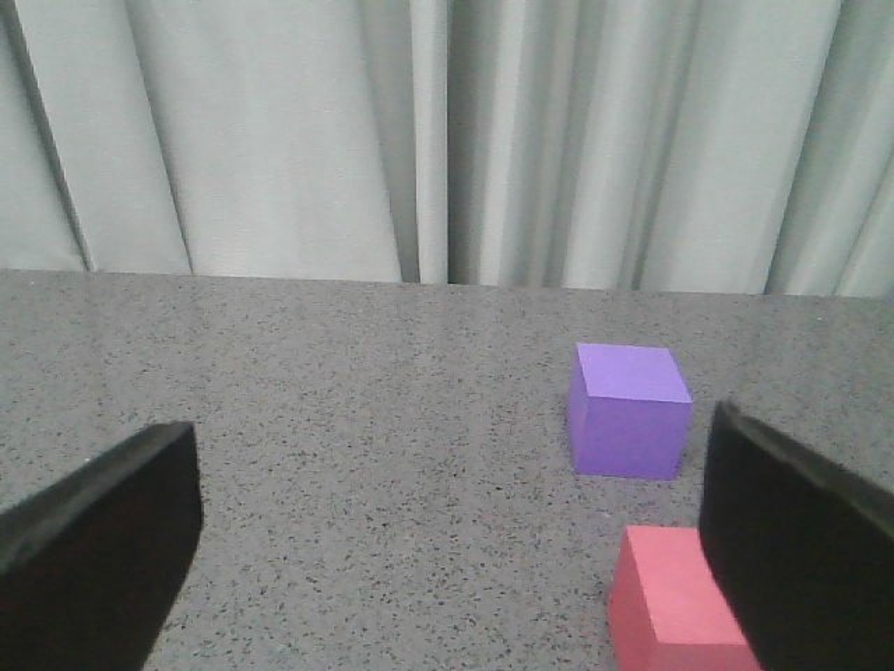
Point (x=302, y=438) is 0 centimeters above the table.
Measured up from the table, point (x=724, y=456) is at 23 centimeters.
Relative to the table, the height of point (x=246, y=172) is 10 centimeters.
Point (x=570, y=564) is 0 centimeters above the table.
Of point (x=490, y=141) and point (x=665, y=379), point (x=665, y=379) is lower.
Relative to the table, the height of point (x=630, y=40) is 22 centimeters.
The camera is 29 centimeters above the table.
